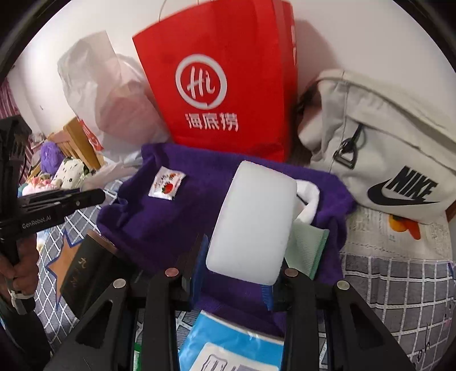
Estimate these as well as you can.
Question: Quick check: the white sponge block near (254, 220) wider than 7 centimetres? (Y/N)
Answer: N

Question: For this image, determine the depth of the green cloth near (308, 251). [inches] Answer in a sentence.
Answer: The distance between the lens and the green cloth near (308, 251) is 6.4 inches.

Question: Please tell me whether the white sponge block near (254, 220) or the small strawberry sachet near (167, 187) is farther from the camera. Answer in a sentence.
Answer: Of the white sponge block near (254, 220) and the small strawberry sachet near (167, 187), the camera is farther from the small strawberry sachet.

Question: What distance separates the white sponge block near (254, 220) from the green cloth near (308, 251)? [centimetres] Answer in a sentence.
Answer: The actual distance between the white sponge block near (254, 220) and the green cloth near (308, 251) is close to 12.2 centimetres.

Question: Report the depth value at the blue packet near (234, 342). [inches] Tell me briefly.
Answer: The depth of the blue packet near (234, 342) is 3.9 inches.

